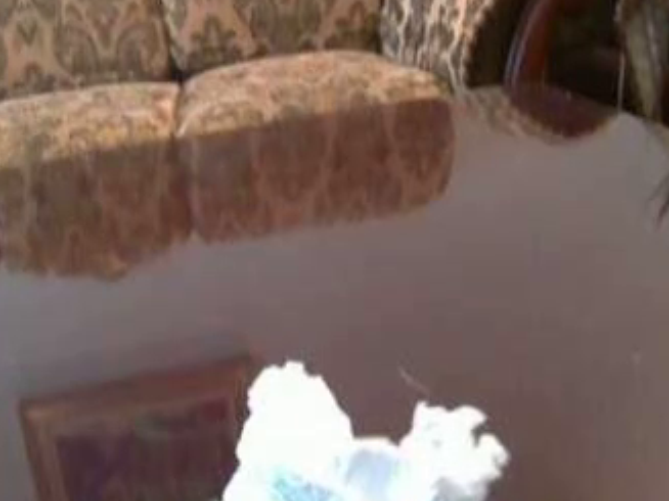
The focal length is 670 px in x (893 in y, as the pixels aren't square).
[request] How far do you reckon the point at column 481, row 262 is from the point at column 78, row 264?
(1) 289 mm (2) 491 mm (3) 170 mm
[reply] 1
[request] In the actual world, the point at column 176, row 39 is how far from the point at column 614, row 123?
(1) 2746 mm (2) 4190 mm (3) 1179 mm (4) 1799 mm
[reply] 3
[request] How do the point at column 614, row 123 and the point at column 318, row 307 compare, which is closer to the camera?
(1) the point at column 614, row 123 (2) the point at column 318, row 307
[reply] 2
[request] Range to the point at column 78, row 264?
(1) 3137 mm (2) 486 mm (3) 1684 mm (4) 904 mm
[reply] 2
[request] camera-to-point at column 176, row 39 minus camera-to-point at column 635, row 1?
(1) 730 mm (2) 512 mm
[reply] 2
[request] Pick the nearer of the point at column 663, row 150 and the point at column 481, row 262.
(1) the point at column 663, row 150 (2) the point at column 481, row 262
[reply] 2
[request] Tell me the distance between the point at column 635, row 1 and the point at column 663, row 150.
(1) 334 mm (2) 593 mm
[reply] 2
